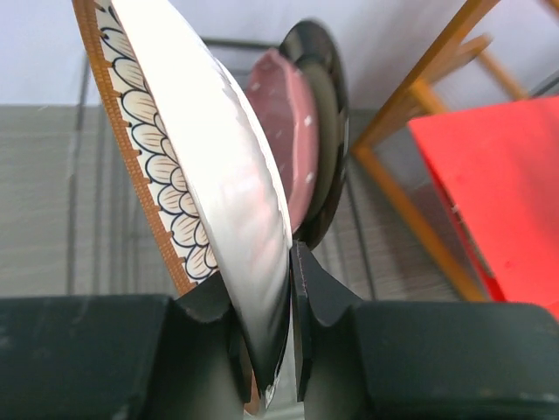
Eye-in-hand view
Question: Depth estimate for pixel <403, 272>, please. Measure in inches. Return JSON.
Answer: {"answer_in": 18.0}

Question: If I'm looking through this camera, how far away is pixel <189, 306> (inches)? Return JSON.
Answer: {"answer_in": 3.1}

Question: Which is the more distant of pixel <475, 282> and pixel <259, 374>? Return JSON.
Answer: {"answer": "pixel <475, 282>"}

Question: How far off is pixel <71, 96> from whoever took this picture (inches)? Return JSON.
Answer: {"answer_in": 16.6}

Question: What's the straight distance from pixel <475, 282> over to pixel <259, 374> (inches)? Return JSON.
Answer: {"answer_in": 17.5}

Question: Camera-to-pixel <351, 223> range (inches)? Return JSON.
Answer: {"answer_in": 18.4}

